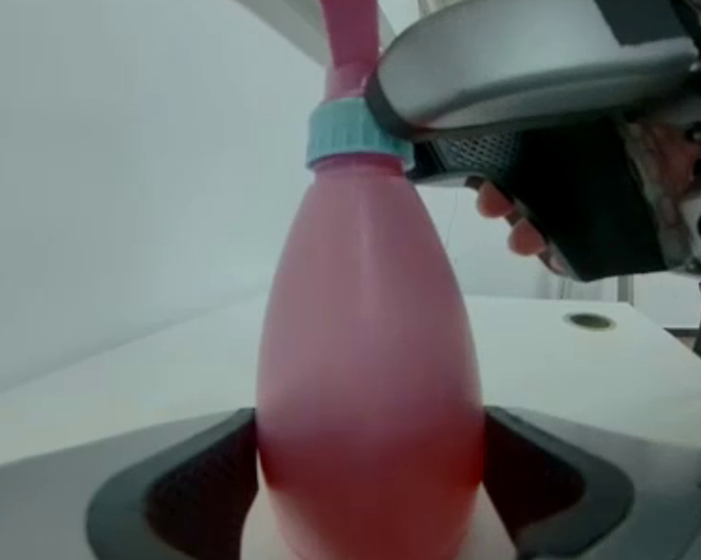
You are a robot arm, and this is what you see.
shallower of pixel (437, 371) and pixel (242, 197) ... Pixel (437, 371).
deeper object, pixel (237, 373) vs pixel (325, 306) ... Pixel (237, 373).
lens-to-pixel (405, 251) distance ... 7.6 cm.
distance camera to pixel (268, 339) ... 8.5 cm.
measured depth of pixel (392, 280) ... 7.3 cm.
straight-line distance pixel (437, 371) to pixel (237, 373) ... 21.6 cm.
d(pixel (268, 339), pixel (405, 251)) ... 4.9 cm.
